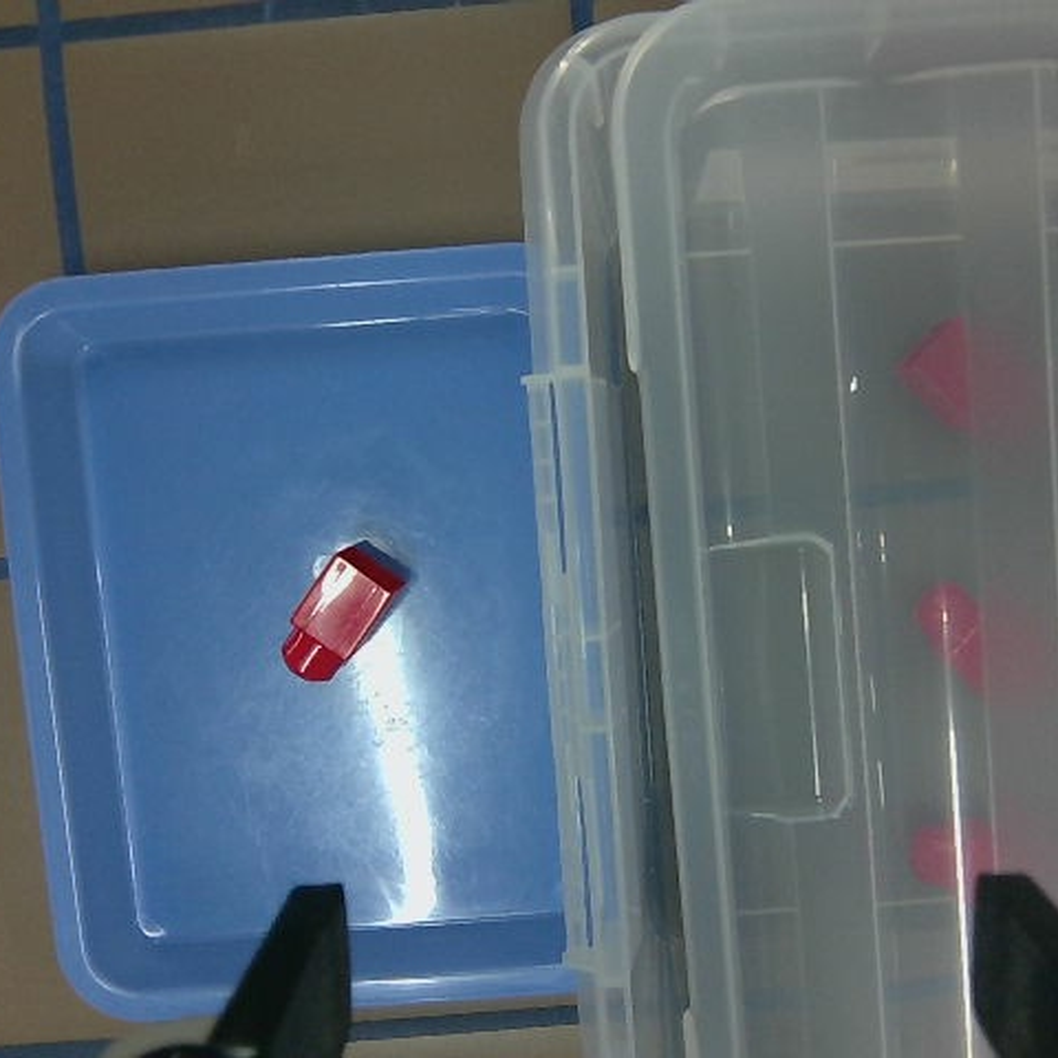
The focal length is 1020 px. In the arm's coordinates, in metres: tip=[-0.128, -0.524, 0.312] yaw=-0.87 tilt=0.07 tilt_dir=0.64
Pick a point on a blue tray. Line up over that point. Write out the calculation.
Blue tray: at (208, 428)
Going straight down, the gripper lands at: (618, 705)
Gap right in the image ≈ -0.179 m
Gap up in the image ≈ 0.097 m
Image right, in the arm's axes = (cos(yaw), sin(yaw)) = (cos(-0.87), sin(-0.87)) = (0.645, -0.764)
Image up, in the arm's axes = (-sin(yaw), cos(yaw)) = (0.764, 0.645)
Move = gap right × image right + gap up × image up = -0.179 × (0.645, -0.764) + 0.097 × (0.764, 0.645) = (-0.041, 0.199) m
Goal = tip + move = (-0.128, -0.524) + (-0.041, 0.199) = (-0.169, -0.325) m
Length of the move = √((-0.041)² + 0.199²) = 0.203 m
Lined up before moving (within 0.02 m)? 0.203 ≥ 0.02, so no
